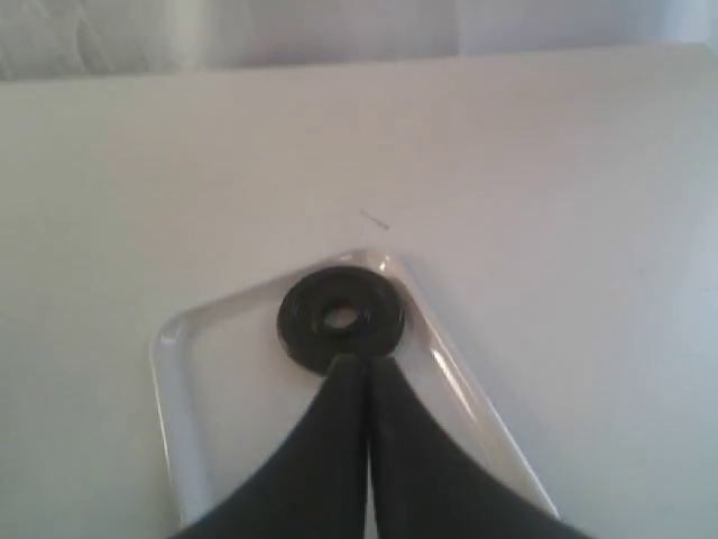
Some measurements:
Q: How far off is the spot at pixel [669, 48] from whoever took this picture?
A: 62.5 cm
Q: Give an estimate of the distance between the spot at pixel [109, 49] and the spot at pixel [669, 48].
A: 64.9 cm
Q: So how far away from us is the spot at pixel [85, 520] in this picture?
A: 33.4 cm
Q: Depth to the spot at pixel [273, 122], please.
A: 58.9 cm
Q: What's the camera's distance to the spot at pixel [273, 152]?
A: 55.7 cm
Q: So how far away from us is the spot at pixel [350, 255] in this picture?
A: 44.9 cm
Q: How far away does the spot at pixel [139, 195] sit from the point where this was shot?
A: 52.5 cm
